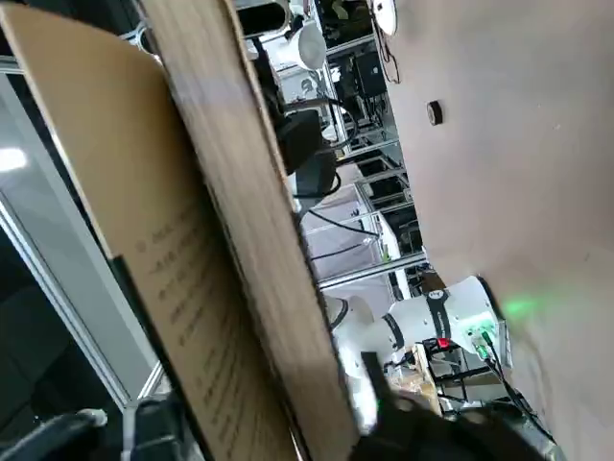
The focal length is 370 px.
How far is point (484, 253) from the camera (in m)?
0.869
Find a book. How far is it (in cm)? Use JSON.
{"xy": [188, 206], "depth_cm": 14.8}
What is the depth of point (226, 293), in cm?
16.5
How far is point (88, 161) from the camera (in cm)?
9.4
